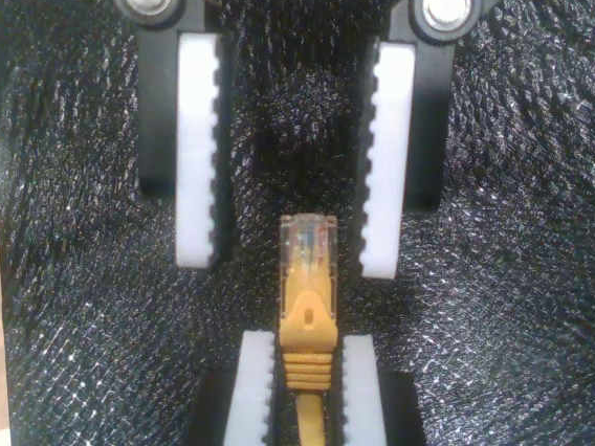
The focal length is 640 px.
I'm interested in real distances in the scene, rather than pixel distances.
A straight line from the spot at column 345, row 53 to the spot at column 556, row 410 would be 265 mm long.
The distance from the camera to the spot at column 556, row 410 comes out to 395 mm.
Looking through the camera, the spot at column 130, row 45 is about 437 mm away.
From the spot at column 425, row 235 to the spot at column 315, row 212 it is 73 mm.
